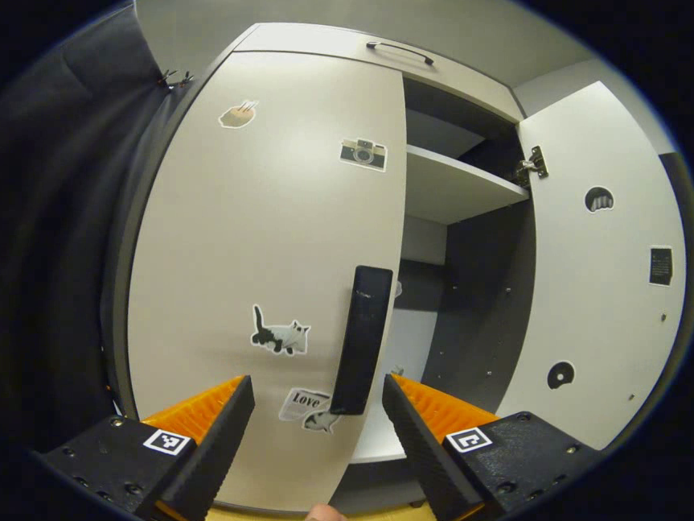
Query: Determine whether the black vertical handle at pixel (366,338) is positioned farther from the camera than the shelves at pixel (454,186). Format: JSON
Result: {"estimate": false}
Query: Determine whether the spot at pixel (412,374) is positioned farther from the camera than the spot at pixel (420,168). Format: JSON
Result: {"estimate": true}
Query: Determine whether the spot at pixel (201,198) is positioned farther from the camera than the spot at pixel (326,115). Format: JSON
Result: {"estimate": false}
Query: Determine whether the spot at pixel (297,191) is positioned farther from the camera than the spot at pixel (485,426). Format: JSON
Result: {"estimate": true}
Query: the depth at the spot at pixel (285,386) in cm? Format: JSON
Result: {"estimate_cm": 20.1}
